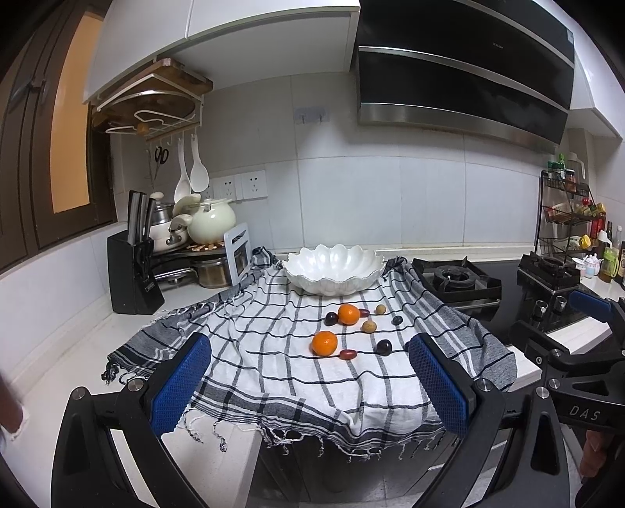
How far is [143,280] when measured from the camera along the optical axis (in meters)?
0.53

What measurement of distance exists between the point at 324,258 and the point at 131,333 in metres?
0.61

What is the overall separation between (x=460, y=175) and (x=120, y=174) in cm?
118.5

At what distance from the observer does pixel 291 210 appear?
2.547 feet

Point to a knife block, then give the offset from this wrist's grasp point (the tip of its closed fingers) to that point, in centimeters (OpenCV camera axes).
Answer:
(133, 274), offset (-45.4, -1.2, 36.6)

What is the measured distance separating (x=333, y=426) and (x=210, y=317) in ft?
1.24

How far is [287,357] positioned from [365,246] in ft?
1.72

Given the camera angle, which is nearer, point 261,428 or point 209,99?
point 261,428

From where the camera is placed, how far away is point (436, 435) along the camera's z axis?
29.1 cm

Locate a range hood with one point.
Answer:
(461, 67)

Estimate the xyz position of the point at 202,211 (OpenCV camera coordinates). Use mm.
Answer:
(-309, -156, 632)

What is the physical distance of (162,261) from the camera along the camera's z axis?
2.507 feet

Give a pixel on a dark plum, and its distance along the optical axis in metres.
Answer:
(384, 347), 0.375 metres

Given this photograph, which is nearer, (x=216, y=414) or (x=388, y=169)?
(x=216, y=414)

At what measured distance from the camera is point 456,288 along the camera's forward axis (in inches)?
19.69

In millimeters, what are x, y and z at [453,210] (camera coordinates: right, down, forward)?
(511, -195, 727)

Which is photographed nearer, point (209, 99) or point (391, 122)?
point (391, 122)

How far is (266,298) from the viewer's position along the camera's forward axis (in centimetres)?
61.1

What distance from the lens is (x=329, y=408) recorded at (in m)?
0.28

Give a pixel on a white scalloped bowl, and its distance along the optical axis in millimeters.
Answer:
[334,269], 747 millimeters

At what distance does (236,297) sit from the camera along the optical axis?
24.42 inches

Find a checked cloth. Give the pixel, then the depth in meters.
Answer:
(273, 375), 0.354 meters
